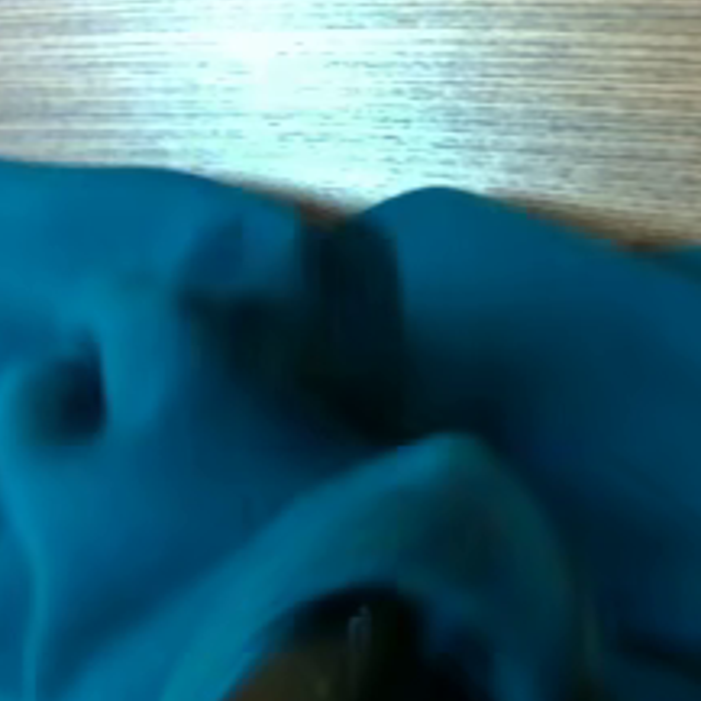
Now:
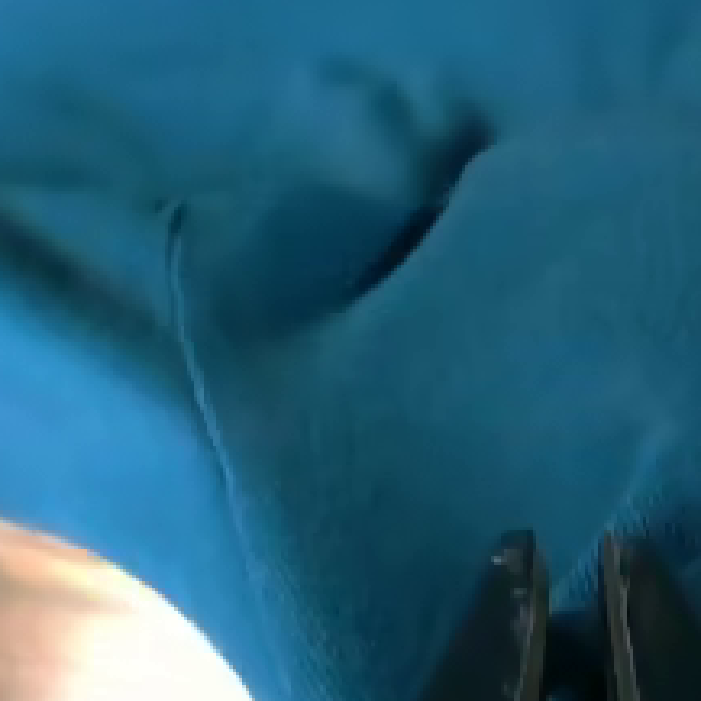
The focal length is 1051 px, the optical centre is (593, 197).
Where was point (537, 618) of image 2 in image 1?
on the gripper
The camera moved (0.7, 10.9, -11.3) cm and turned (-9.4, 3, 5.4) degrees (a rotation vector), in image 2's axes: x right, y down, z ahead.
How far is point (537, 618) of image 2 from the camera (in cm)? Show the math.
Same point in image 1: it moves with the camera, so can't triangulate
Estimated depth ≈ 7.4 cm
